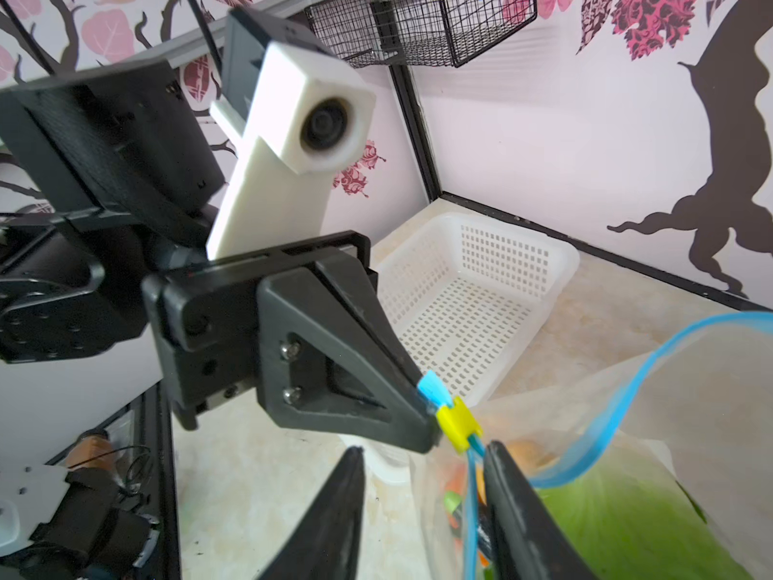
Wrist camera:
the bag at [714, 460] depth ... 32 cm
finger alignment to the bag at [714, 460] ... 29 cm right; 21 cm down
